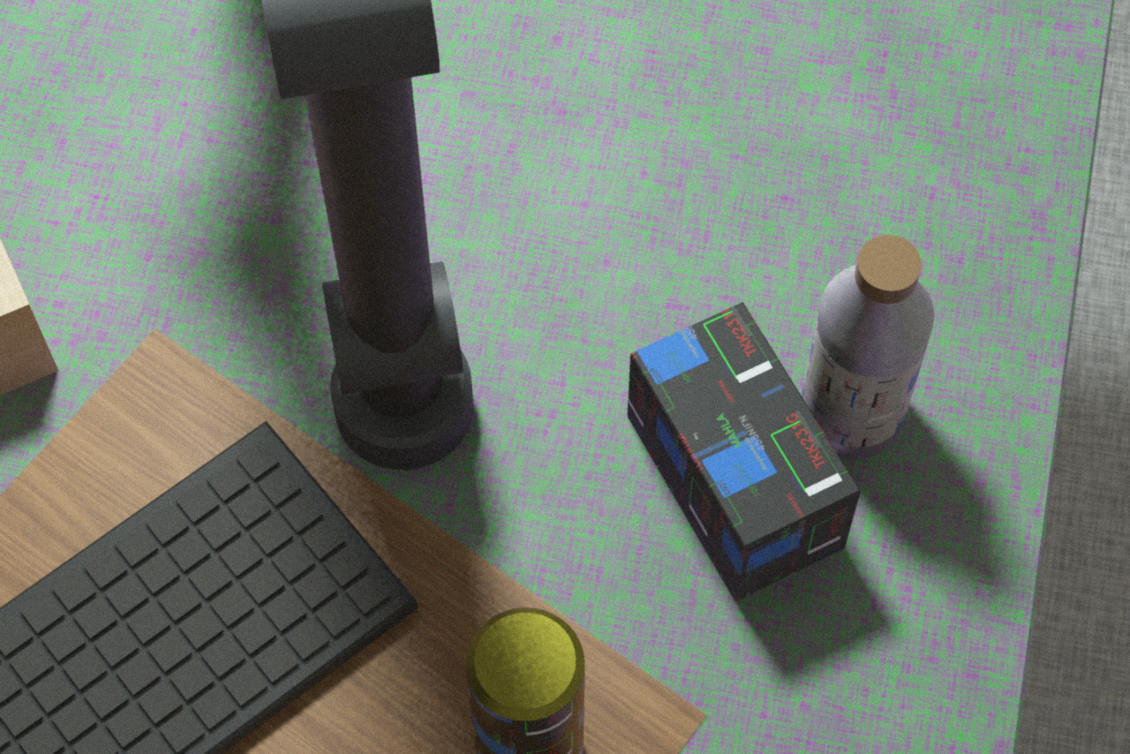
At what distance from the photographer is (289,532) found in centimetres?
117.4

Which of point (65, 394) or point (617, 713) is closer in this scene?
point (617, 713)

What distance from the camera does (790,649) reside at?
116.4 cm

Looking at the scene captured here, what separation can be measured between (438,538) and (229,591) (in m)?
0.11

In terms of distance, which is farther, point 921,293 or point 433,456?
point 433,456

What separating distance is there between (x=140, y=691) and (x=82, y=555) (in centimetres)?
8.1

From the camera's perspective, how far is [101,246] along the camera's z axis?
1.27 m

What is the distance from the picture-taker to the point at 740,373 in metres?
1.15

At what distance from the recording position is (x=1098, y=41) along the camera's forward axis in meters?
1.33

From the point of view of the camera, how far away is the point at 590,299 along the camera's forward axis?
49.36 inches

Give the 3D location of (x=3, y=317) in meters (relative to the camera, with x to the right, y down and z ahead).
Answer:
(-0.285, -0.030, 1.167)

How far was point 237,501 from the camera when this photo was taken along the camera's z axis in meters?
1.18

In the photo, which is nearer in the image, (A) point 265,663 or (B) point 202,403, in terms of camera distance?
(A) point 265,663

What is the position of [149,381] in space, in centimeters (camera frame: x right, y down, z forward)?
(-22.2, 0.3, 123.1)

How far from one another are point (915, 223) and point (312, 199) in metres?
0.34

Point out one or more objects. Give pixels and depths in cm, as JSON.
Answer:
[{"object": "box", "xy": [741, 451], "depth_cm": 113.1}]

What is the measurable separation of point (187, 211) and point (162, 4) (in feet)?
0.46

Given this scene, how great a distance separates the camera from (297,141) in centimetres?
129.9
